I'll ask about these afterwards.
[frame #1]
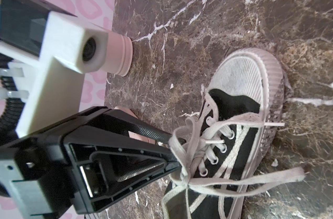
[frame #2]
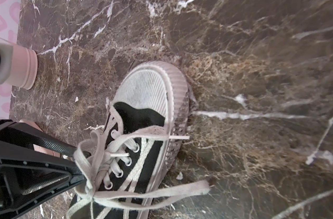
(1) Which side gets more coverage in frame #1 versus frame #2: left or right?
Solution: left
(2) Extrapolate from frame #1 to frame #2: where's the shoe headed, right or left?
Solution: left
